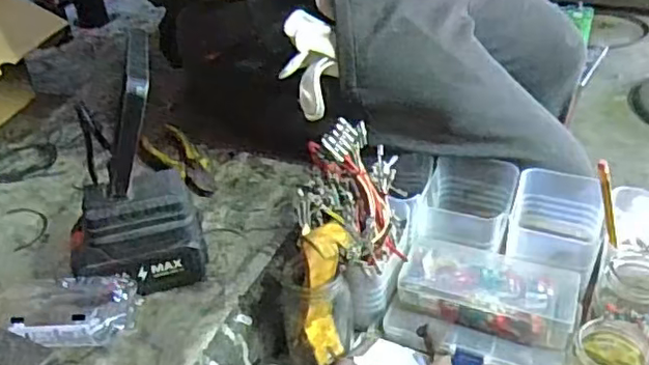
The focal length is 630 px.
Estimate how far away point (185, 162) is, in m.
0.721
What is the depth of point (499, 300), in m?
0.584
